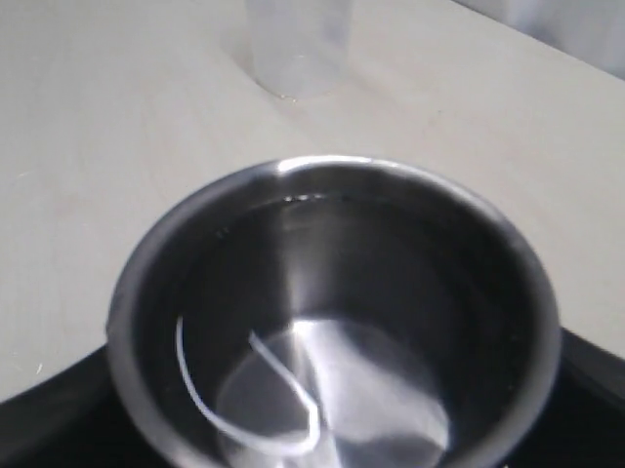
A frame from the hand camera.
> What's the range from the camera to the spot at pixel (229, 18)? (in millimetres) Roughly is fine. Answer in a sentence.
The spot at pixel (229, 18) lies at roughly 473 mm from the camera.
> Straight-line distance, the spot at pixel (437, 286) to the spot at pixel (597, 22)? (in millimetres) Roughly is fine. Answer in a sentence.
The actual distance between the spot at pixel (437, 286) and the spot at pixel (597, 22) is close to 388 mm.
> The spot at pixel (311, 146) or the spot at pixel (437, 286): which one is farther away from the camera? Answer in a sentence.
Seen from the camera, of the spot at pixel (311, 146) and the spot at pixel (437, 286) the further one is the spot at pixel (311, 146).
